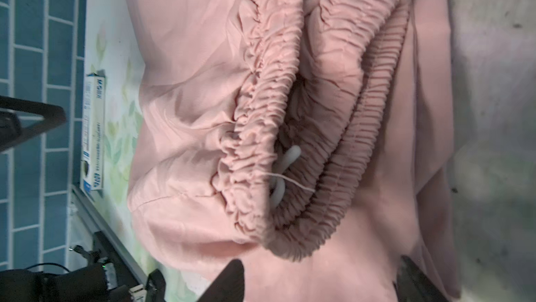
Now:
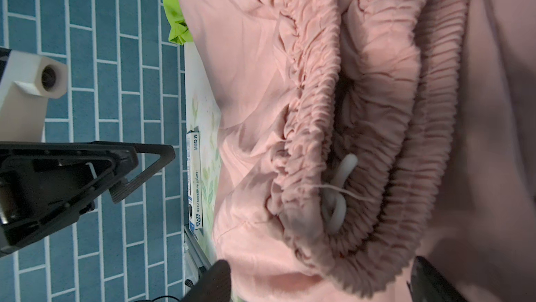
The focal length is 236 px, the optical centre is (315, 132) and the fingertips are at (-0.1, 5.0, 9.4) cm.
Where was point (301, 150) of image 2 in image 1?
[254, 138]
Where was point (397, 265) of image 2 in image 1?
[321, 237]
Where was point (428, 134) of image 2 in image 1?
[358, 139]
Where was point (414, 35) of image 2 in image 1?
[361, 59]
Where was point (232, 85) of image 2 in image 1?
[166, 41]
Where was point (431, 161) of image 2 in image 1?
[357, 161]
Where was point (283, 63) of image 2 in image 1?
[236, 40]
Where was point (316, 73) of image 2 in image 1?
[274, 67]
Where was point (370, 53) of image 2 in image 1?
[324, 61]
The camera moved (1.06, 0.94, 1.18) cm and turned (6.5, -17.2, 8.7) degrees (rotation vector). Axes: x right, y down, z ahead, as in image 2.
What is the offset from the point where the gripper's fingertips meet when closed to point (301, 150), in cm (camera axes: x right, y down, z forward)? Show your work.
Match in image 1: (254, 138)
Lens distortion: small
Without the rotation = (254, 138) rotated by (-6.5, 17.2, -8.7) degrees = (329, 168)
Disparity in x = 329 − 301 = 28 px
Pixels from centre = 329 − 315 = 14 px
Depth = (focal length × move right − pixels from centre × move ahead) / disparity = (236 × 1.06 − 14 × 1.18) / 28 = (250.16 − 16.52) / 28 = 233.64 / 28 = 8.3 cm
Right of the camera = (x − centre x) × depth / focal length = (301 − 315) × 8.3 / 236 = -0.5 cm
Down from the camera = (y − centre y) × depth / focal length = (150 − 132) × 8.3 / 236 = 0.6 cm
Offset = (right, down, depth) − fingertips = (-0.5, 0.6, 8.3) − (-0.1, 5.0, 9.4) = (-0.4, -4.4, -1.1) cm
Between the fingers? no
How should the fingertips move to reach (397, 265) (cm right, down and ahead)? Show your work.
Match in image 1: (321, 237)
Lens distortion: small, but non-square pixels can throw off triangulation
Estimated depth ≈ 8.1 cm
Right of the camera ≈ 2.8 cm
Down from the camera ≈ 4.3 cm
Offset = (right, down, depth) − fingertips = (2.8, 4.3, 8.1) − (-0.1, 5.0, 9.4) = (2.9, -0.7, -1.3) cm
Between the fingers? maybe
